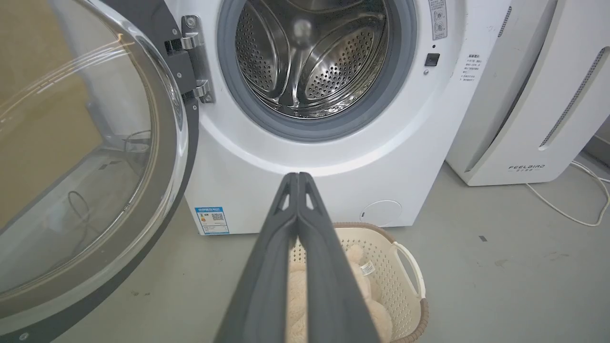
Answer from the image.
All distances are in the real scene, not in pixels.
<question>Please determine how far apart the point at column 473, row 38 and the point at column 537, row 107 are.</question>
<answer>18.8 inches</answer>
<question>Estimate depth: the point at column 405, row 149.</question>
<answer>20.0 inches</answer>
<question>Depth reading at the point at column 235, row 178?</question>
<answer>20.9 inches</answer>
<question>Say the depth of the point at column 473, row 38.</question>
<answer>14.8 inches</answer>
